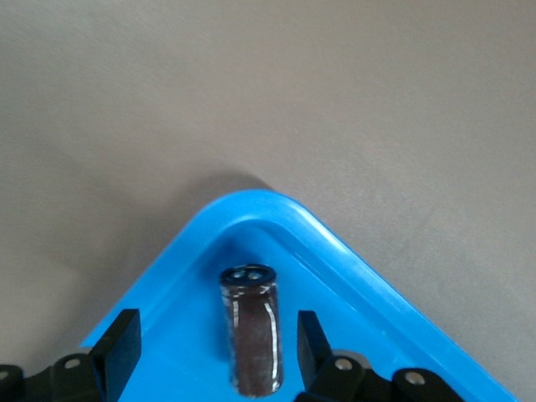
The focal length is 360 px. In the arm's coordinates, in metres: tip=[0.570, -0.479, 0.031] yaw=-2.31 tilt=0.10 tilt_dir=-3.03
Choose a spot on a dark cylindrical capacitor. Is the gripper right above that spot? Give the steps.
Dark cylindrical capacitor: at (252, 337)
Where the gripper would land: (217, 304)
Error right in the image: about 0.016 m
Error up in the image: about -0.003 m
Image right, in the arm's axes = (cos(yaw), sin(yaw)) = (cos(-2.31), sin(-2.31)) = (-0.674, -0.739)
Image up, in the arm's axes = (-sin(yaw), cos(yaw)) = (0.739, -0.674)
Move = error right * image right + error up * image up = 0.016 * (-0.674, -0.739) + (-0.003) * (0.739, -0.674) = (-0.013, -0.010) m
Goal = tip + move = (0.570, -0.479) + (-0.013, -0.010) = (0.557, -0.489) m
Distance to move = sqrt((-0.013)^2 + (-0.010)^2) = 0.016 m
Lined up (within 0.02 m)? 0.016 < 0.02, so yes
